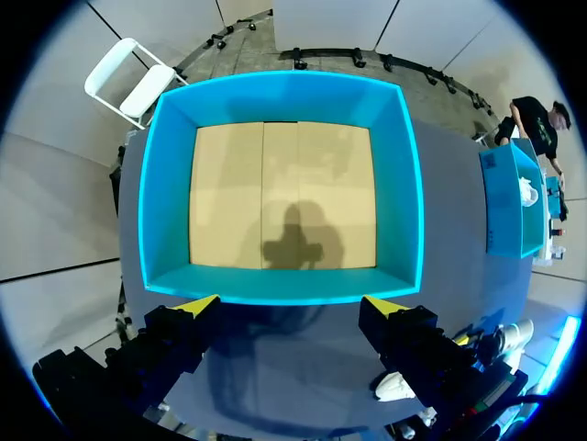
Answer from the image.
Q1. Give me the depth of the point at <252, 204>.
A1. 33.9 centimeters

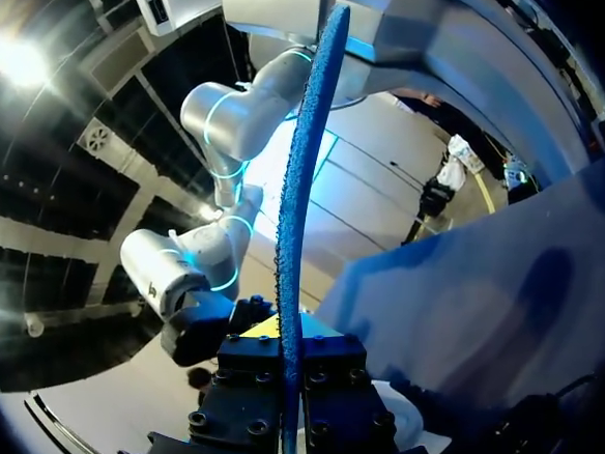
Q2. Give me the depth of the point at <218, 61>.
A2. 352.8 centimeters

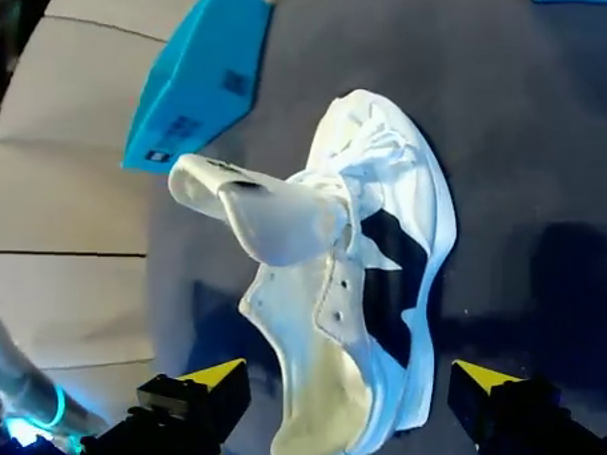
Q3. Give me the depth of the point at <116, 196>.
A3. 140.6 centimeters

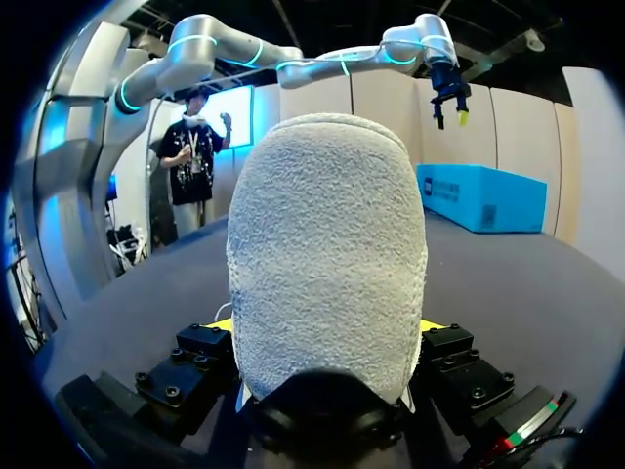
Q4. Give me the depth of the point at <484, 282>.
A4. 18.3 centimeters

